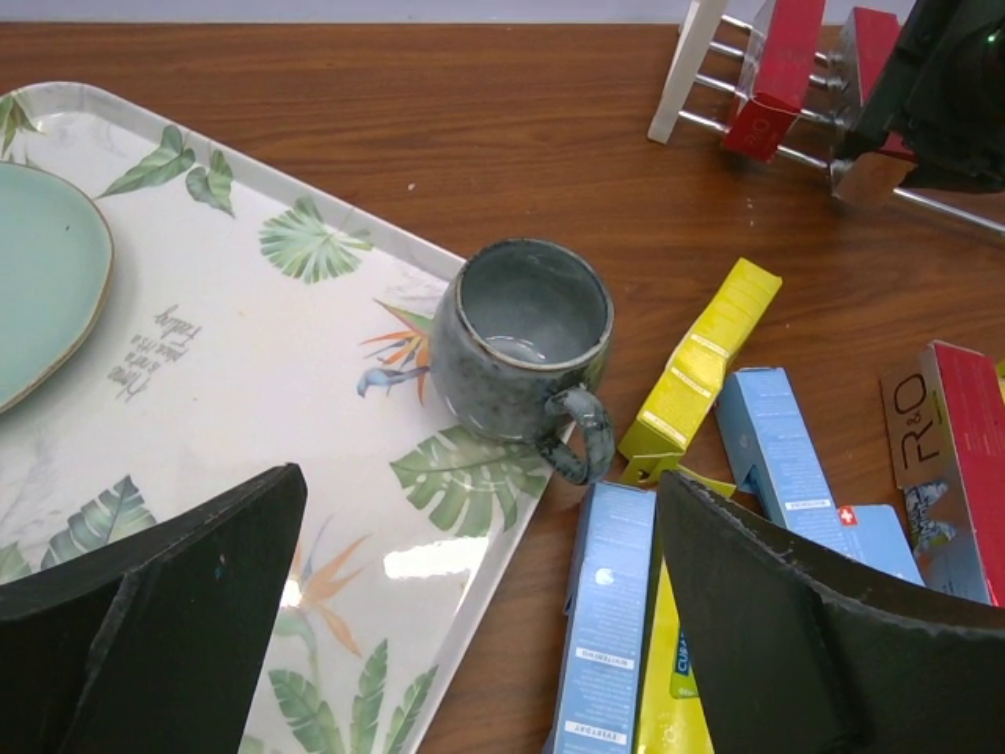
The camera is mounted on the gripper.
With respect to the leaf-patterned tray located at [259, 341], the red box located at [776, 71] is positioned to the right in the frame.
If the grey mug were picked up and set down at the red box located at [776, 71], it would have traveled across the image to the right.
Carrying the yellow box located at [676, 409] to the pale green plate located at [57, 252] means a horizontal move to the left in the frame.
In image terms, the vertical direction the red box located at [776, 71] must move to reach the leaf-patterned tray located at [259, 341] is down.
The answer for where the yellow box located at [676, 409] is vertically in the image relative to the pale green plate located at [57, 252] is down.
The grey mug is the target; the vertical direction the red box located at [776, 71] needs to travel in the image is down.
